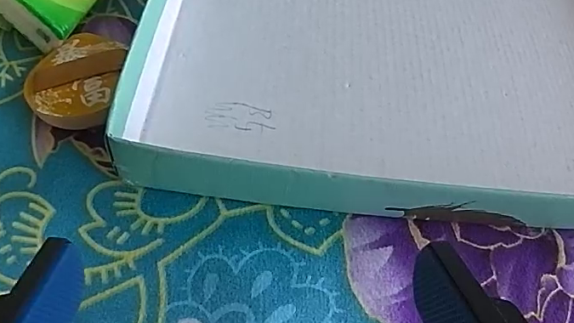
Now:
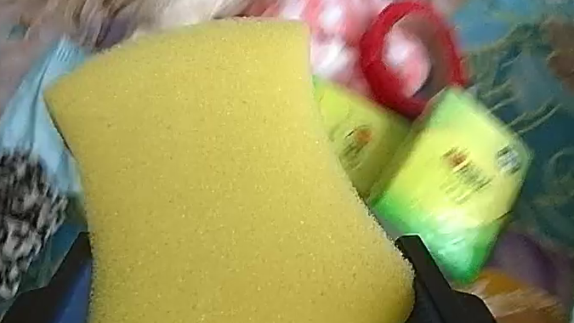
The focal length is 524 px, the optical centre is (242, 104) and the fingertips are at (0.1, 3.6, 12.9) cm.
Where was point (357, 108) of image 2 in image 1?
out of view
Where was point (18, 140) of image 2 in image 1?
out of view
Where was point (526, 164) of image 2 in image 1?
out of view
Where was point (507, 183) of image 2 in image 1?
out of view
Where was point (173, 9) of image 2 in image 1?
out of view
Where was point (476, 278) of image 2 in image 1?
[70, 35]
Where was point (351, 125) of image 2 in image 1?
out of view
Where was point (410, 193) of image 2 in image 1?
out of view
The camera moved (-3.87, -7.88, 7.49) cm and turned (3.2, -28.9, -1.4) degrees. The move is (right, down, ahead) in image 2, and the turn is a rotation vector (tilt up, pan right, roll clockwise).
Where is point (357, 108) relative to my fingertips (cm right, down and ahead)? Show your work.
In image 1: out of view, so can't triangulate
Depth by eye ≈ 20.8 cm
Right of the camera = (x - centre x) × depth / focal length = (357 - 242) × 20.8 / 524 = 4.6 cm
Down from the camera = (y - centre y) × depth / focal length = (108 - 104) × 20.8 / 524 = 0.2 cm
From the fingertips = (right, down, depth) - fingertips = (4.6, 0.2, 20.8) - (0.1, 3.6, 12.9) = (4.5, -3.4, 7.9) cm
Between the fingers? no
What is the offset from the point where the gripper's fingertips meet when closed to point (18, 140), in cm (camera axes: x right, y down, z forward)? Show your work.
In image 1: out of view, so can't triangulate
Depth by eye ≈ 25.3 cm
Right of the camera ≈ -11.6 cm
Down from the camera ≈ 1.9 cm
From the fingertips = (right, down, depth) - fingertips = (-11.6, 1.9, 25.3) - (0.1, 3.6, 12.9) = (-11.7, -1.7, 12.4) cm
Between the fingers? no
